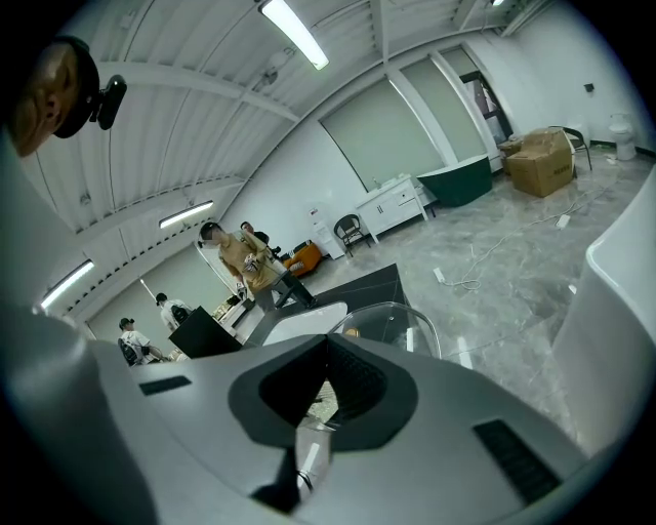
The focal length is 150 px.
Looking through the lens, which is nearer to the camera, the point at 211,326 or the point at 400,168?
the point at 211,326

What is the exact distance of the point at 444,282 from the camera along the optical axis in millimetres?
1166

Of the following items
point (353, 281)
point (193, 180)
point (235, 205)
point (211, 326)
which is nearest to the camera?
point (353, 281)

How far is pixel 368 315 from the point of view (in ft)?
1.324

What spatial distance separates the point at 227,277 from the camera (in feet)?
13.464

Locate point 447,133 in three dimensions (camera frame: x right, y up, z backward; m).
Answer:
(2.104, 2.208, -1.872)

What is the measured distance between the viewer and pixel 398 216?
7.857 ft

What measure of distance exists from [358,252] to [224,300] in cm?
400.6

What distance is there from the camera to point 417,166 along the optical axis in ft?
7.801

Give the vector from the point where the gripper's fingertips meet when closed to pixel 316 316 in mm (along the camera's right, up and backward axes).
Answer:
(-41, -174, -477)

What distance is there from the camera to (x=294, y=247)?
3.928 meters

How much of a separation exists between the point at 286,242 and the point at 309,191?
4.751ft

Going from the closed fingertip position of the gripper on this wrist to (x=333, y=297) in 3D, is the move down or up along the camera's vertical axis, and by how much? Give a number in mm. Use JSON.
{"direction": "down", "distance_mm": 106}

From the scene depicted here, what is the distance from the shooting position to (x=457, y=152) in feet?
6.422

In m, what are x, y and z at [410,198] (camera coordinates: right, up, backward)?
(1.302, 0.955, -2.198)

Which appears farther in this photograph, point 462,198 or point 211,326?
point 462,198

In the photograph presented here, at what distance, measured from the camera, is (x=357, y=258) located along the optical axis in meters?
2.714

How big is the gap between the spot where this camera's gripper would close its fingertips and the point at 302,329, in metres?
0.549

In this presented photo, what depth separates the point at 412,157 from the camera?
2330 millimetres

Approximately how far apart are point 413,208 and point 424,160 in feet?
3.495

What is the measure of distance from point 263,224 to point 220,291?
2380mm

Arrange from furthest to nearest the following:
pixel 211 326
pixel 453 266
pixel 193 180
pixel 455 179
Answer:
1. pixel 193 180
2. pixel 455 179
3. pixel 453 266
4. pixel 211 326

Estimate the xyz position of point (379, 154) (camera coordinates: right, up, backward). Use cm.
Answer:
(95.3, 193.7, -248.0)

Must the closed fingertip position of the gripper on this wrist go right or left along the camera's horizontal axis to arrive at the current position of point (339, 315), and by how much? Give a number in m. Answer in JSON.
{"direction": "right", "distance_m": 0.045}

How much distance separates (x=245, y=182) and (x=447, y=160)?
4220mm

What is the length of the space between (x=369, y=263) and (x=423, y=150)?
7.609ft

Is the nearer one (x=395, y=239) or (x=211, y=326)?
(x=211, y=326)
